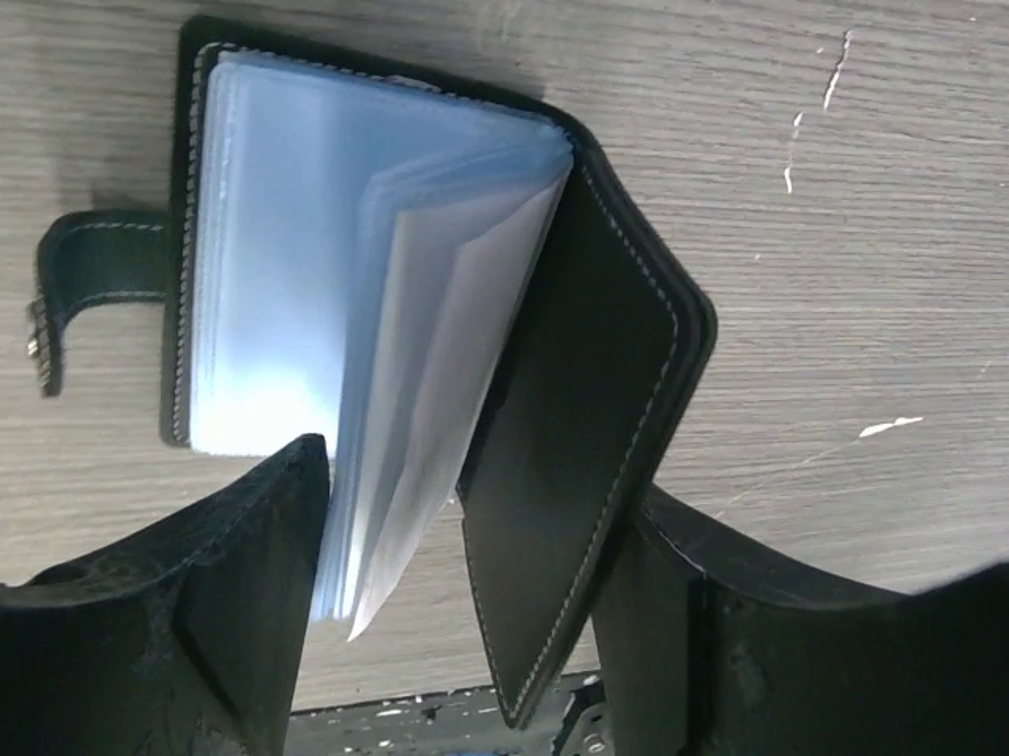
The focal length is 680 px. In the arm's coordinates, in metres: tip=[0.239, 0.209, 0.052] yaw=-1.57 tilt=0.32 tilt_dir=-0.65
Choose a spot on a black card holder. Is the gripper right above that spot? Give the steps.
Black card holder: at (606, 353)
Spot straight below the gripper: (448, 452)
Offset right in the image ≈ 0.021 m
Offset up in the image ≈ 0.042 m
Image right, in the arm's axes = (cos(yaw), sin(yaw)) = (cos(-1.57), sin(-1.57)) = (0.001, -1.000)
Image up, in the arm's axes = (-sin(yaw), cos(yaw)) = (1.000, 0.001)
Move = offset right · image right + offset up · image up = 0.021 · (0.001, -1.000) + 0.042 · (1.000, 0.001) = (0.042, -0.021) m
New position = tip + move = (0.239, 0.209) + (0.042, -0.021) = (0.281, 0.188) m
Length of the move = √(0.042² + (-0.021)²) = 0.047 m
Lined up (within 0.02 m)? 0.047 ≥ 0.02, so no
